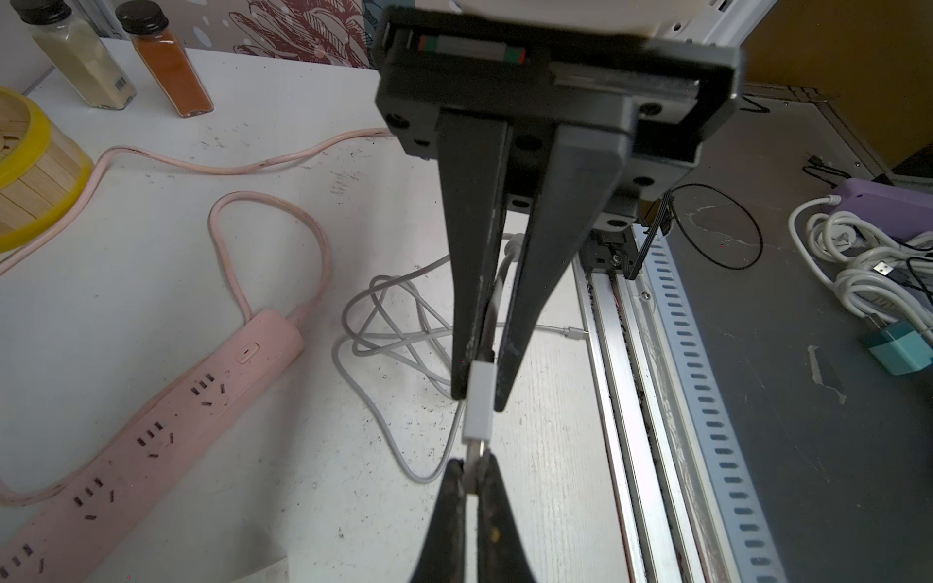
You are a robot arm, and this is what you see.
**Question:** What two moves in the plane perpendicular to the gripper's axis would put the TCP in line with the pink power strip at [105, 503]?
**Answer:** Left: 0.243 m, down: 0.135 m.

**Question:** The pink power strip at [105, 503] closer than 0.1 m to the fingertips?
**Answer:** No.

